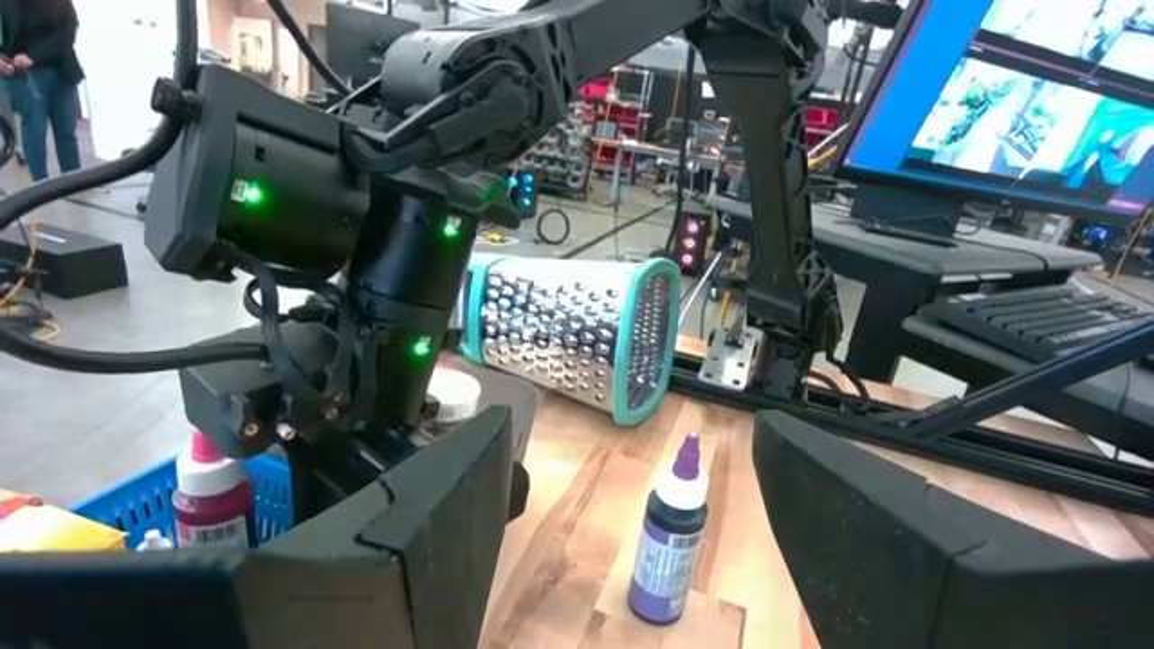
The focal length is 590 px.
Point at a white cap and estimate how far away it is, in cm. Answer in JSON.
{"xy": [455, 388], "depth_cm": 35.2}
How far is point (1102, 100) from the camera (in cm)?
84.0
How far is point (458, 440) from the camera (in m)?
0.09
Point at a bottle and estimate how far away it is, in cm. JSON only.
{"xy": [675, 511], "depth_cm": 31.9}
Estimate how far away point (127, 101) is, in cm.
392.1
